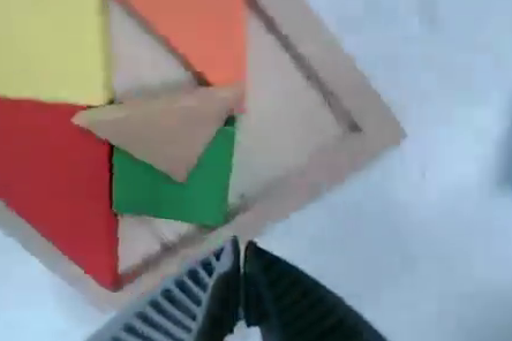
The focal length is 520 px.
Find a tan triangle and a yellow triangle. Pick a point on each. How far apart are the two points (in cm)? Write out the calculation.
Tan triangle: pixel (160, 127), depth: about 14.9 cm
Yellow triangle: pixel (17, 15), depth: about 13.6 cm
Difference across the image: about 4.4 cm
Depth difference = 14.9 - 13.6 = 1.3 cm
Straight-line distance = sqrt(difference across the image^2 + depth difference^2) = sqrt(4.4^2 + 1.3^2) = 4.6 cm
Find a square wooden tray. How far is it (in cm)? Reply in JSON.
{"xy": [346, 134], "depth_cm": 15.5}
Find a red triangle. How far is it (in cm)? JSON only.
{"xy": [13, 158], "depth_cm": 15.5}
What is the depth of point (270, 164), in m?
0.162
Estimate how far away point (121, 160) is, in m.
0.154
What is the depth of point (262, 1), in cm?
13.4
